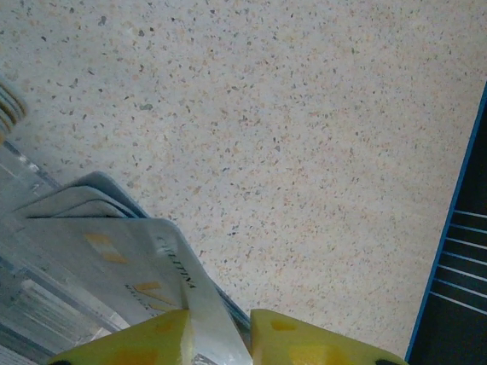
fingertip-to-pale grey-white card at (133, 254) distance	3.1 centimetres
